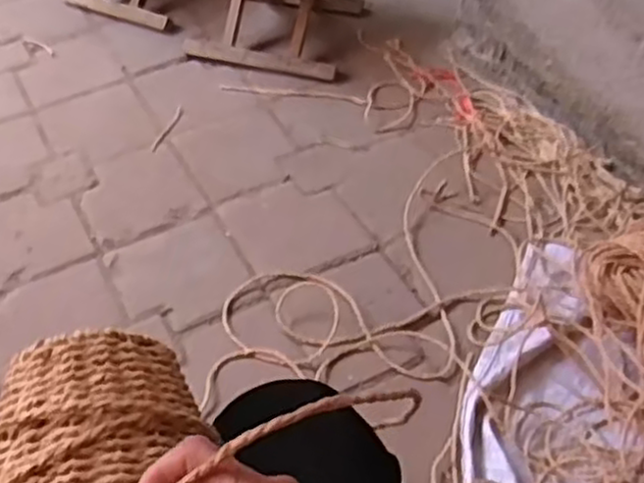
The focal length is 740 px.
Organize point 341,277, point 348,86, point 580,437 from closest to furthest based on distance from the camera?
point 580,437
point 341,277
point 348,86

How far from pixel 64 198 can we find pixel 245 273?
0.364 metres

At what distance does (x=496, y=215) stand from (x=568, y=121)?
270 mm

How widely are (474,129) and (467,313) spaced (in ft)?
1.384

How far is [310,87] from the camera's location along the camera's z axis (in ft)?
4.882

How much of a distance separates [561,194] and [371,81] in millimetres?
430

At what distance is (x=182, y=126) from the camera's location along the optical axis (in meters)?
1.391

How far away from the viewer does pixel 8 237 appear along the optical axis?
1.199 metres

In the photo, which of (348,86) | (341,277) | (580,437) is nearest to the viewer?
(580,437)

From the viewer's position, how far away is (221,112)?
142.9 cm

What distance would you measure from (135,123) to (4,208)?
30.1 cm

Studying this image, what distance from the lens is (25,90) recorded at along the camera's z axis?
1.469 m

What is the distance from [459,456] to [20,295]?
692mm

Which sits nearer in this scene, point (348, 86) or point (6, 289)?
point (6, 289)

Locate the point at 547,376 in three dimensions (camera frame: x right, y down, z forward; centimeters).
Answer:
(31.9, 19.3, 110.4)

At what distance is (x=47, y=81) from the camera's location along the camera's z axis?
4.906 ft

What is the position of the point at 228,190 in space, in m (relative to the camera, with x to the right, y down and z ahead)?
(-0.167, -0.089, 1.293)

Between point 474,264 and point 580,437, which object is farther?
point 474,264

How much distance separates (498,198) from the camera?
131.3cm

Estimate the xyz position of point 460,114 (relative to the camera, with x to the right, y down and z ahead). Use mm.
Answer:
(261, -244, 1453)

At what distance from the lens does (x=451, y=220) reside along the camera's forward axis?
1284 millimetres

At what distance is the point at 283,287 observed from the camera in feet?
3.699
